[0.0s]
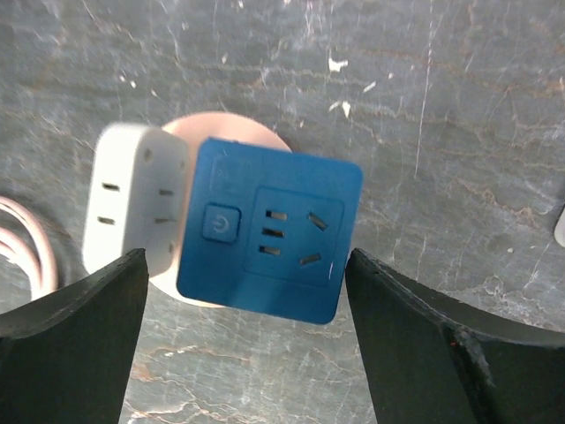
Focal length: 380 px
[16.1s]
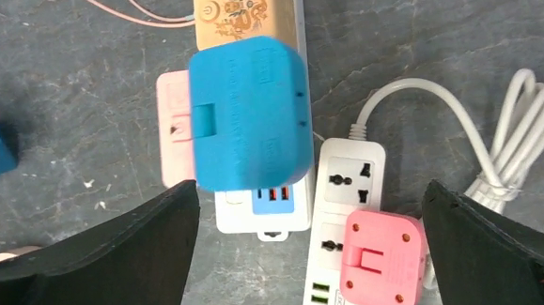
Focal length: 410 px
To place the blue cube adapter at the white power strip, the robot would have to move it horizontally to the right in the image.
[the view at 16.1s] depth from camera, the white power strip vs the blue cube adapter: farther
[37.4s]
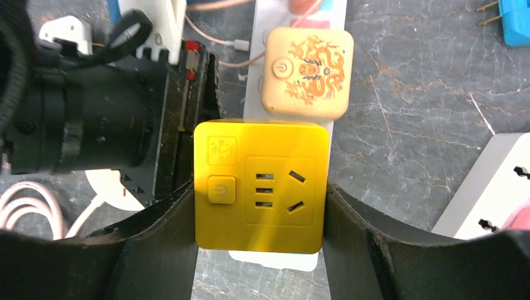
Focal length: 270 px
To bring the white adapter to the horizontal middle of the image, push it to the left.
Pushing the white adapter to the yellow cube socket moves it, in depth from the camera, closer
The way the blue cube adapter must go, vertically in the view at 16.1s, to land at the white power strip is down.
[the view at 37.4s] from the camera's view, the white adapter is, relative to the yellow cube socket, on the right.
